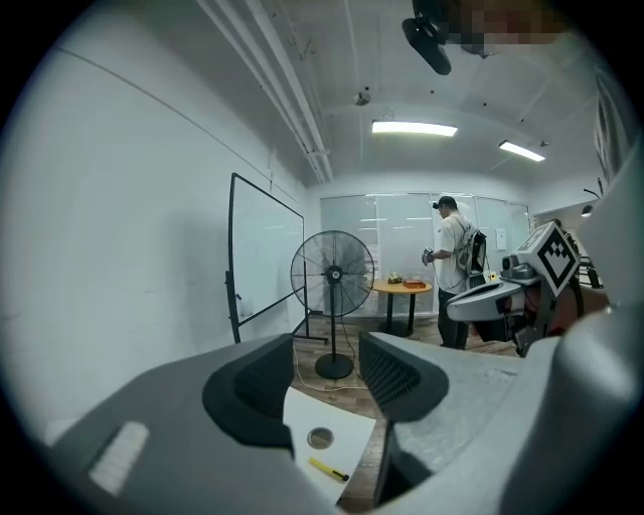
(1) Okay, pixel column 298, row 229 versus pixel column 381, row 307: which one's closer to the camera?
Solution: pixel column 298, row 229
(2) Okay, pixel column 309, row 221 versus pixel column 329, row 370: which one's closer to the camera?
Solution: pixel column 329, row 370
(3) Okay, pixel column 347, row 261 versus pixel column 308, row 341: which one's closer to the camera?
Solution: pixel column 347, row 261
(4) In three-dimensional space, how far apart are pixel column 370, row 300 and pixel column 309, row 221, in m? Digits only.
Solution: 1.88
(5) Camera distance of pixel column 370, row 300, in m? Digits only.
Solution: 2.70
